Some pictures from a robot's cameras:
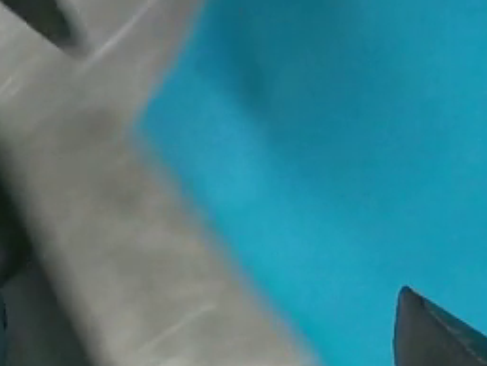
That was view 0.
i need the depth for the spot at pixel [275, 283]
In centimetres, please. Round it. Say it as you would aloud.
Thirty-five centimetres
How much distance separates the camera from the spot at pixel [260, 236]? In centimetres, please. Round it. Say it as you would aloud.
Thirty-five centimetres
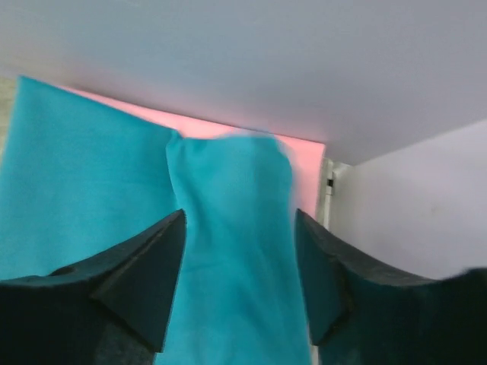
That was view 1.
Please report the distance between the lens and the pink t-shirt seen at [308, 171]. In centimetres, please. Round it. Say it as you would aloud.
Thirty centimetres
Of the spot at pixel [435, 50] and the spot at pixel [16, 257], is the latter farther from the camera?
Yes
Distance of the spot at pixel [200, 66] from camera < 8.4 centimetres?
No
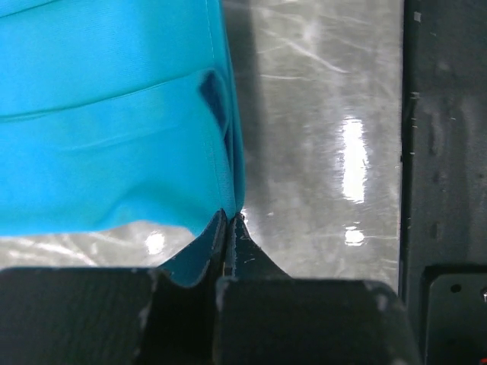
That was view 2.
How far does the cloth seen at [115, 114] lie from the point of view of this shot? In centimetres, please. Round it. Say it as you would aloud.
Nineteen centimetres
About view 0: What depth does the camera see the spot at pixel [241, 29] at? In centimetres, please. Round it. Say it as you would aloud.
Thirty-five centimetres
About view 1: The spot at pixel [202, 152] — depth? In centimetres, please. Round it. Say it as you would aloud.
Twenty-six centimetres
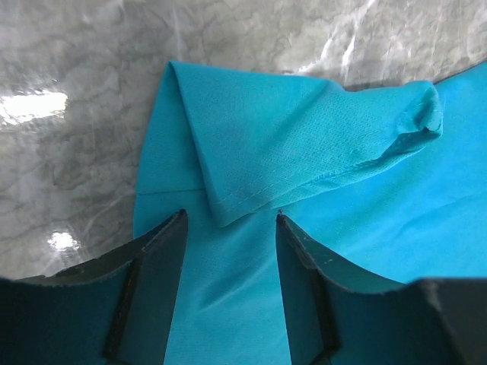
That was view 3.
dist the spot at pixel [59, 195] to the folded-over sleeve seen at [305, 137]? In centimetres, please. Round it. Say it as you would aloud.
Twelve centimetres
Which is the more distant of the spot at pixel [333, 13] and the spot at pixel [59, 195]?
The spot at pixel [333, 13]
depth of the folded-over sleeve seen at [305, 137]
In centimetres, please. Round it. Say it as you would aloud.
Fifteen centimetres
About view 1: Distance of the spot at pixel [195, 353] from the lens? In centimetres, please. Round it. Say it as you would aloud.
Twenty-three centimetres
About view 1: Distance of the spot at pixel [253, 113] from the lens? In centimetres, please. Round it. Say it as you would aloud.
Twenty-six centimetres
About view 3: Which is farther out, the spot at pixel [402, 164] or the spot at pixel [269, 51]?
The spot at pixel [402, 164]
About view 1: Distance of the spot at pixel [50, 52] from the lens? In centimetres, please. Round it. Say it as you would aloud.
Twenty-one centimetres
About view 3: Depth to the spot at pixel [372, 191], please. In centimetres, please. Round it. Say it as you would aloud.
Twenty centimetres
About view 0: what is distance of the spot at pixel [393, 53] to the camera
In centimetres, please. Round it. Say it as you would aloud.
Twenty-nine centimetres
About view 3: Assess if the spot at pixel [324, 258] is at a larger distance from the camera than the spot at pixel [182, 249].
No
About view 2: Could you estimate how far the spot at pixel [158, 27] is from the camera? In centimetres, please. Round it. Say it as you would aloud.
Eighteen centimetres
